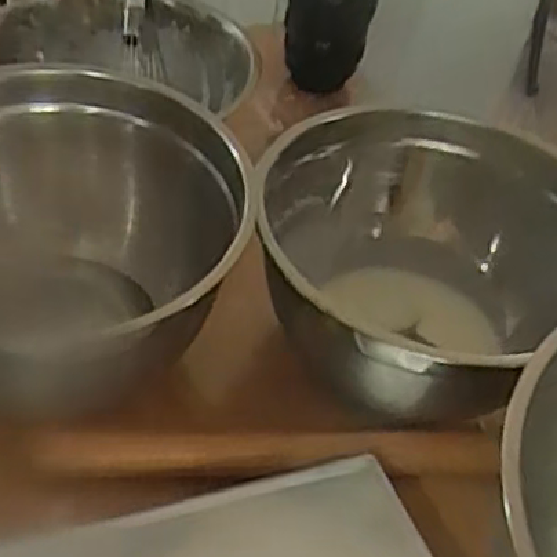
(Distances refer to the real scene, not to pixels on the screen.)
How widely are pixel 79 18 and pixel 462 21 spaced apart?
0.47m

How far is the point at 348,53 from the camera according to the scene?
2.743ft

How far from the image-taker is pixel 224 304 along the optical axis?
63.9cm

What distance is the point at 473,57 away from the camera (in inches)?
44.61

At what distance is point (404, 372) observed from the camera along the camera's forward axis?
1.658ft

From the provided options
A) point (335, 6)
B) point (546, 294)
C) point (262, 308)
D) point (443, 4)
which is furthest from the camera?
point (443, 4)

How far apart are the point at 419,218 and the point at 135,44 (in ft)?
1.06

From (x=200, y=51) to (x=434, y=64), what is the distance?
0.43 metres

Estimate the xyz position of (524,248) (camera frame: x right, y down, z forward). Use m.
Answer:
(0.163, -0.020, 0.593)

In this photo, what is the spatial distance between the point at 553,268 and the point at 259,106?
1.398 feet

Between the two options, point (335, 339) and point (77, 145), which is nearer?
point (335, 339)

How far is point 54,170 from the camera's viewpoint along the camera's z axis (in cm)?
64.5

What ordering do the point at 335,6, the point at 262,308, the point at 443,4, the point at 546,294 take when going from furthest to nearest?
the point at 443,4 → the point at 335,6 → the point at 262,308 → the point at 546,294

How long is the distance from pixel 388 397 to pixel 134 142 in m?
0.27

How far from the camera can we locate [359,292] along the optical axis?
675 millimetres

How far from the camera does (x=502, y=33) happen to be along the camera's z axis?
3.674 feet

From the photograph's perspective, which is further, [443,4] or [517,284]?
[443,4]

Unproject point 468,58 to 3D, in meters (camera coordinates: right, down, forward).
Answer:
(0.241, -0.283, 1.130)

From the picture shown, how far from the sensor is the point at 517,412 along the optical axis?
1.320 feet

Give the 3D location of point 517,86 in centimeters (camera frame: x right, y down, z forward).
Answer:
(63.4, -51.4, 236.5)

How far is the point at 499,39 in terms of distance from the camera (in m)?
1.13

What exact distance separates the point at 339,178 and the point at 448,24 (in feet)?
1.54

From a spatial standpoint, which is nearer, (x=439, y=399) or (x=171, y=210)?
(x=439, y=399)
